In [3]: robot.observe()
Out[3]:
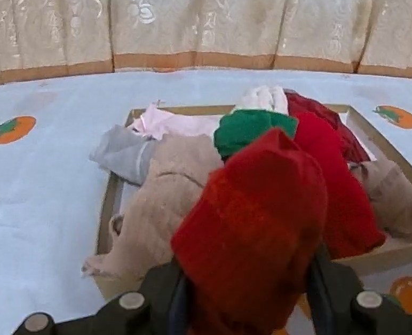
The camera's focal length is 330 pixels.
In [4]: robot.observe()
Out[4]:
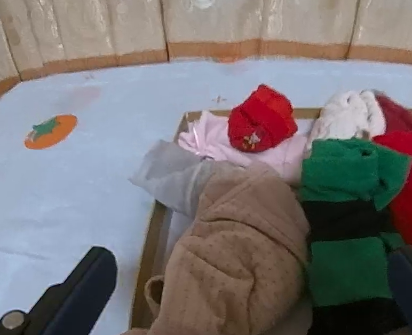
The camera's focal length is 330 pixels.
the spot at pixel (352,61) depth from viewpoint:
514mm
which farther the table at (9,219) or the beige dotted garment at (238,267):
the table
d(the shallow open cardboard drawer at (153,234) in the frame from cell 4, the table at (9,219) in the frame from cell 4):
163mm
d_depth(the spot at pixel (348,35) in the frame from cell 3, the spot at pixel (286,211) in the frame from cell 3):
497mm
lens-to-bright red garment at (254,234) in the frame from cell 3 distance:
87mm
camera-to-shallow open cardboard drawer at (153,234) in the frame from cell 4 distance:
237mm
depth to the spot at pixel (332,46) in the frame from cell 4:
509mm
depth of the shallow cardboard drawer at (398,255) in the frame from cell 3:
221mm
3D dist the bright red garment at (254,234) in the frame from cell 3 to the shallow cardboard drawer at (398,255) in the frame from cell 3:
200mm
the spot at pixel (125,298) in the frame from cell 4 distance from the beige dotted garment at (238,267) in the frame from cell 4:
90mm
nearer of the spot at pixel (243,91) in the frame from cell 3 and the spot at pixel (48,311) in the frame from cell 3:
the spot at pixel (48,311) in the frame from cell 3
